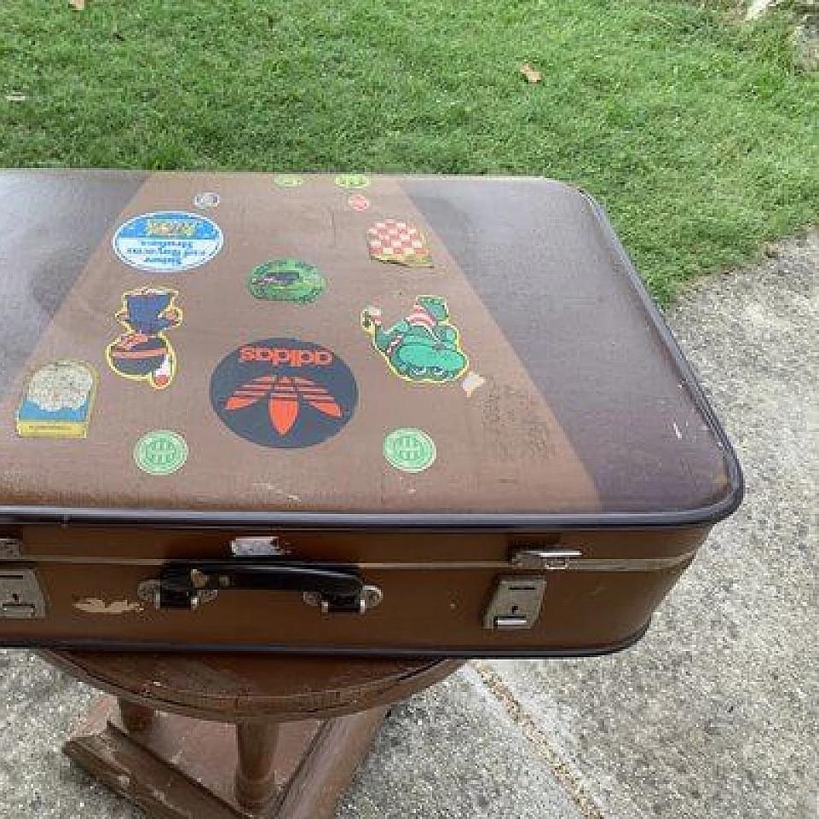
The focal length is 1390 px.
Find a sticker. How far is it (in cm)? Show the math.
Position in the image: (284, 393)
Edges: (210, 387), (355, 398)
Size in the image = sqrt((355 - 210)^2 + (398 - 387)^2) = 145 px
Physical size ≈ 10.1 cm
Depth = focal length * physical size / size in the image = 1390 * 10.1 / 145 = 96.8 cm
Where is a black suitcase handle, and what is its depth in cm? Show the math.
Position in the image: (260, 578)
Edges: (141, 582), (379, 591)
Size in the image = sqrt((379 - 141)^2 + (591 - 582)^2) = 238 px
Physical size ≈ 15.8 cm
Depth = focal length * physical size / size in the image = 1390 * 15.8 / 238 = 92.3 cm
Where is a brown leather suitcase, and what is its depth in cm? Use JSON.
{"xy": [269, 419], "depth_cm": 94.2}
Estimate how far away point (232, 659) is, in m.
1.005
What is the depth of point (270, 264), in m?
1.059
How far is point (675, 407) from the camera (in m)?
0.960
